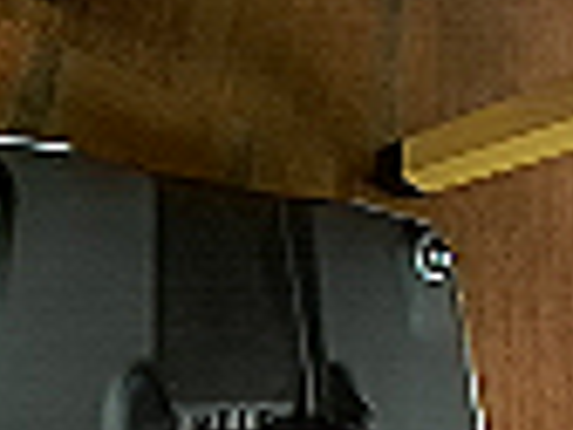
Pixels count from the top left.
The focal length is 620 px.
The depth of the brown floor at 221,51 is 1004 millimeters.
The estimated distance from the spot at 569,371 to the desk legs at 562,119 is 791 millimeters.
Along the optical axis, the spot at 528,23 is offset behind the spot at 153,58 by 609 millimeters.
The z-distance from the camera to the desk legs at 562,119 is 842 millimeters.
